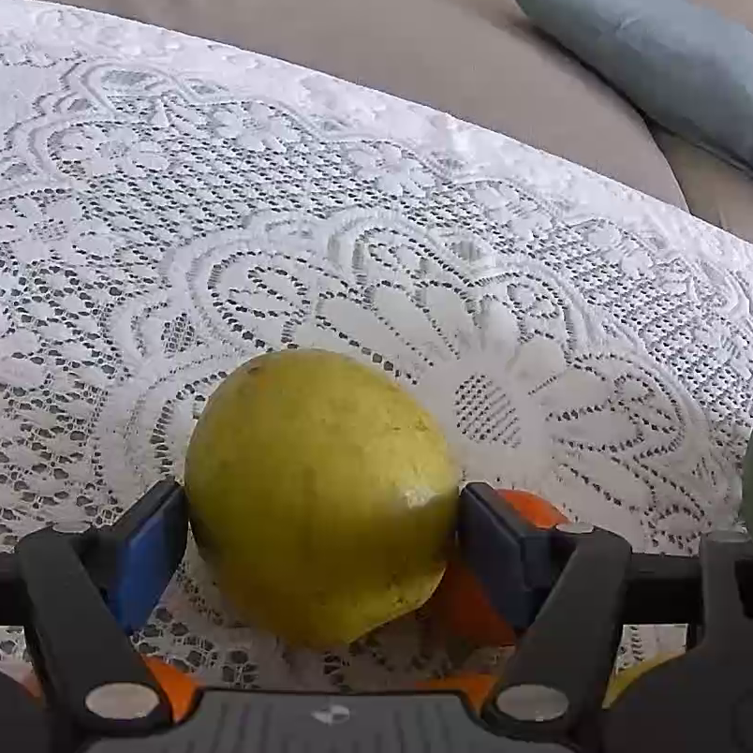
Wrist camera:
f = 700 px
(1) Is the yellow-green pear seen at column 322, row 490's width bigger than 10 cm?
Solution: No
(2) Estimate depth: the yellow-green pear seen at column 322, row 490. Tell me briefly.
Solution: Its depth is about 12.7 cm.
